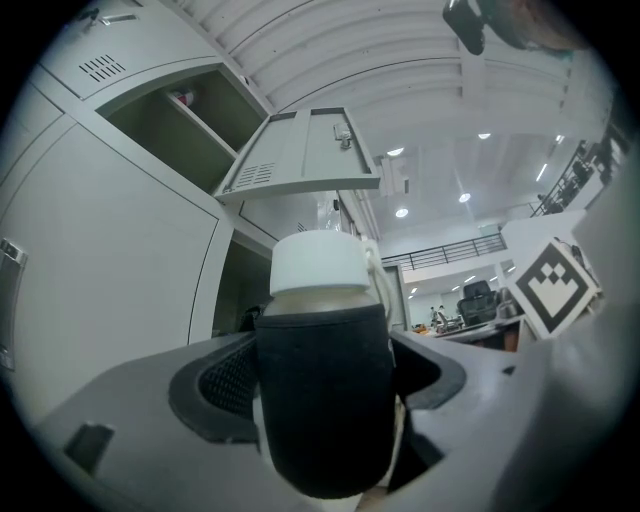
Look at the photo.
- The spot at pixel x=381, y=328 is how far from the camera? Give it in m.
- I'd estimate 0.091 metres.
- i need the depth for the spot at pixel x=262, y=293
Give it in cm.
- Depth: 55.8 centimetres.
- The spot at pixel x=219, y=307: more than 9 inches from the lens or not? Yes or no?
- Yes.
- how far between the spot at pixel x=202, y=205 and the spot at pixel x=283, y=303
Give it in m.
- I'd say 0.203 metres.
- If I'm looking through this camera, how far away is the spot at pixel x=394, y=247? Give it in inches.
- Its depth is about 227.4 inches.
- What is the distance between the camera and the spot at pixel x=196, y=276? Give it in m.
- Close to 0.161 metres.
